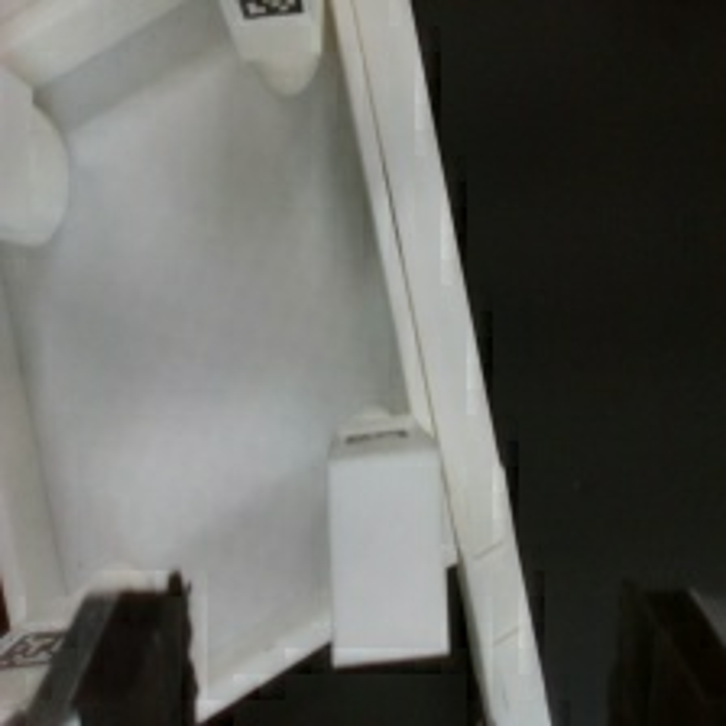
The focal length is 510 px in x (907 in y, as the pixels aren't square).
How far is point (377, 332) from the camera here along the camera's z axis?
22.2cm

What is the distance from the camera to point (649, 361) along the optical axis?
0.743ft

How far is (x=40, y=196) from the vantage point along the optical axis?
7.81 inches

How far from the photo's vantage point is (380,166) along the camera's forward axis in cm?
19.5

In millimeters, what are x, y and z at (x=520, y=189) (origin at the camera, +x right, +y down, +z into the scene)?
(66, -41, 224)

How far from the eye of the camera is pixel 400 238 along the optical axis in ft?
0.637

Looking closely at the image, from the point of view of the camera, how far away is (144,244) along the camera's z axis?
0.218 m

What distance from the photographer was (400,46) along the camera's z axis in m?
0.192

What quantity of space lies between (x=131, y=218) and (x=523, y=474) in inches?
7.08

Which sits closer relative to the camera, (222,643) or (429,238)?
(429,238)

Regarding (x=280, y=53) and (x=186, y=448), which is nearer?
(x=280, y=53)

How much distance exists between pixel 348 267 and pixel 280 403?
0.044 m

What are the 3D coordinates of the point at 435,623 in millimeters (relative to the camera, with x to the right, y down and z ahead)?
(18, 39, 135)

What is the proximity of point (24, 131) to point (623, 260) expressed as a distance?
9.63 inches

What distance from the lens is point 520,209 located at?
0.735 ft

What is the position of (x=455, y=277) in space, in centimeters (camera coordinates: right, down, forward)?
(3.3, -1.7, 19.4)

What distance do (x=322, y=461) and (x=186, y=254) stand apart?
7.7cm

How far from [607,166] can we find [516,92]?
44mm

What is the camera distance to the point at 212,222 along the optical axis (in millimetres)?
219

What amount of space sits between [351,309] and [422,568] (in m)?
0.099

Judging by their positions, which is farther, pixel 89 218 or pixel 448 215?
pixel 89 218
